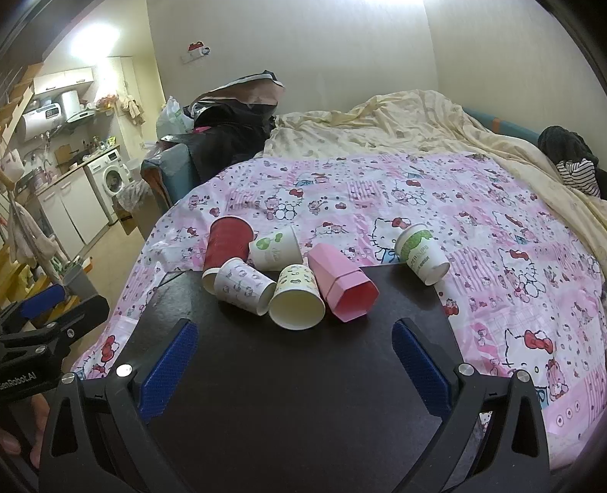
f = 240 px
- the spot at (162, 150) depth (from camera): 81.2 cm.
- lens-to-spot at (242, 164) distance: 74.0 cm.
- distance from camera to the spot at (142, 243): 160.2 cm.
